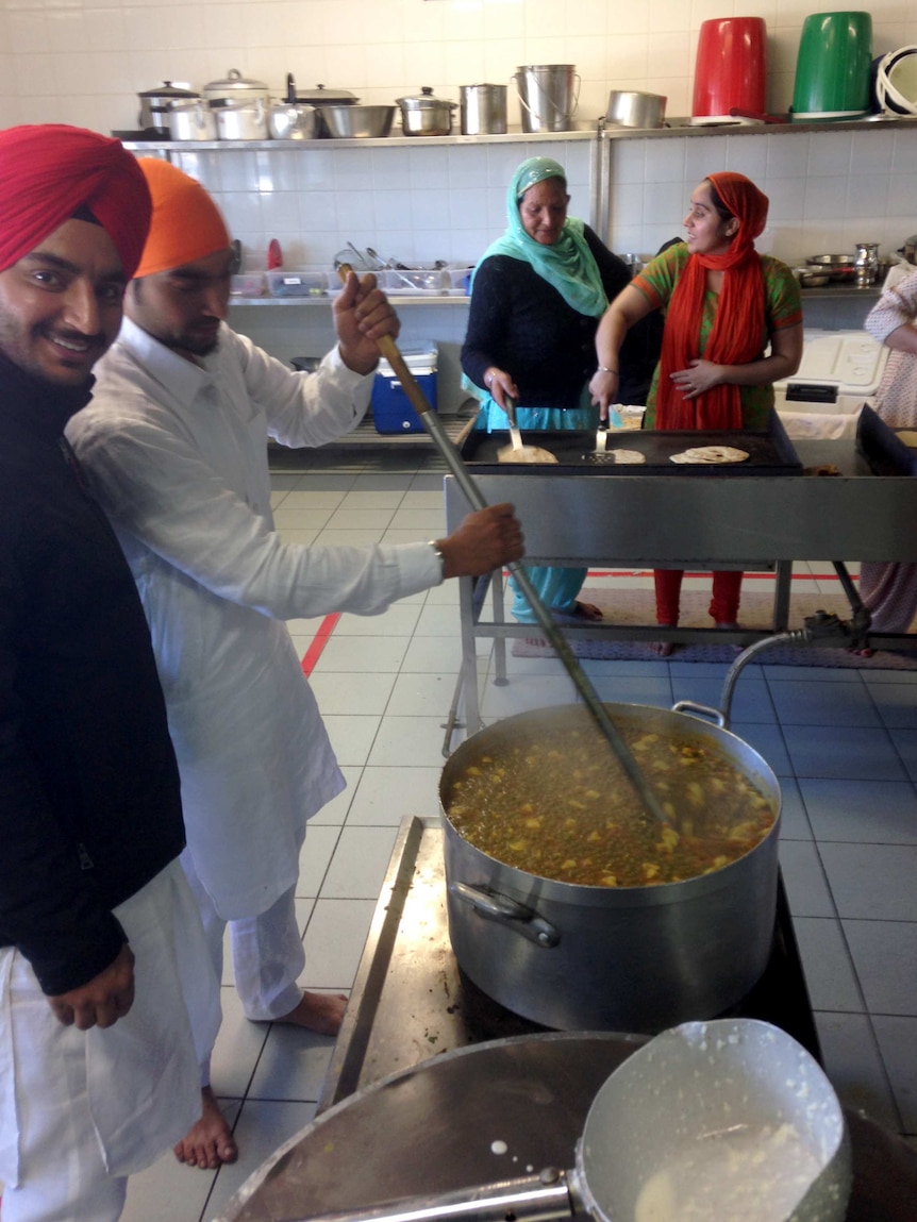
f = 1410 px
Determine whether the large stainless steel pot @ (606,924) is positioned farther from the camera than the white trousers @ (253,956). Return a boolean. False
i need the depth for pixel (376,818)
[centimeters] Roughly 353.1 cm.
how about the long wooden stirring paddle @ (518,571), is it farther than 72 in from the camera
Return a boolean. True
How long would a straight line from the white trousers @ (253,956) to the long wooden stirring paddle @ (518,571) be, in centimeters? Roughly 98.2 cm.
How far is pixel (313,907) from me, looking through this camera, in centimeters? Roughly 325.0 cm.
